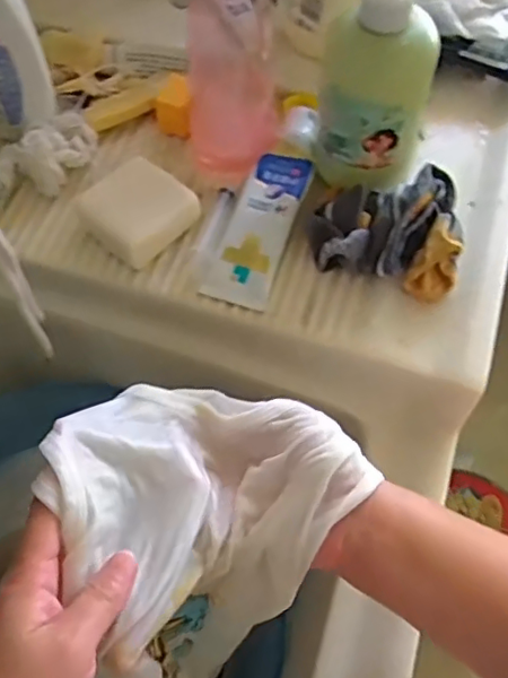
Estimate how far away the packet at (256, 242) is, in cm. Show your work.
Edge pixels: (281, 155), (228, 302)
Physical size ~ 11.2 cm
Size in the image = sqrt((281 - 228)**2 + (302 - 155)**2) = 156 px
Focal length ~ 650 px
Depth = focal length * physical size / size in the image = 650 * 11.2 / 156 = 46.7 cm
